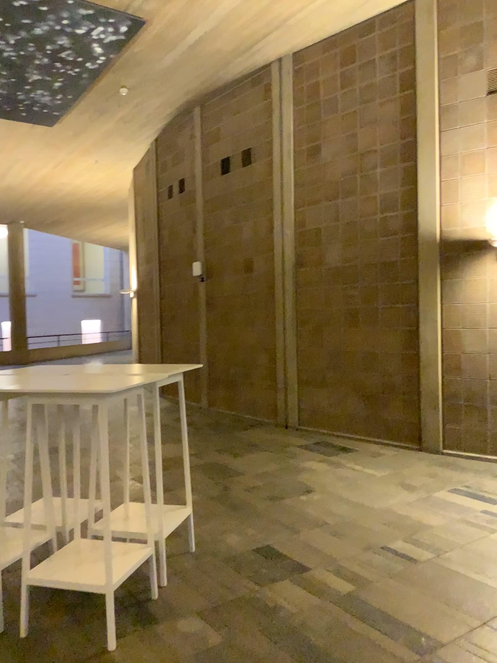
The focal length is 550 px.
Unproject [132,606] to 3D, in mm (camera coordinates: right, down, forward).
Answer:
(-593, 1449, 2830)

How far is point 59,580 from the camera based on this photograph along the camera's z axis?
8.28ft

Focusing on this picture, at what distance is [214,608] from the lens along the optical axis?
9.14ft

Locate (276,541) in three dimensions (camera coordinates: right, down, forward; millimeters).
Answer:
(192, 1407, 3570)

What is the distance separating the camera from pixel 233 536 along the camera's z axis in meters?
3.67

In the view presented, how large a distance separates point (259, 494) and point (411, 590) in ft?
5.65

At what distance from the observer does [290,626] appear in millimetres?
2619

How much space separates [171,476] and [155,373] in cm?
198

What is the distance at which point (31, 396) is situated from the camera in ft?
9.12

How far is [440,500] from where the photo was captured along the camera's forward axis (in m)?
4.27

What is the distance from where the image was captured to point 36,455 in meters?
3.29

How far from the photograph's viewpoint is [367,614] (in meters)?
2.71

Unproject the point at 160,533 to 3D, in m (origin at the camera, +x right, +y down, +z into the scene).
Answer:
(-0.48, 1.16, 3.06)

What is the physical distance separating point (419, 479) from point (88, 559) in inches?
118

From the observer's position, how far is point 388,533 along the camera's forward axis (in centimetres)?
367
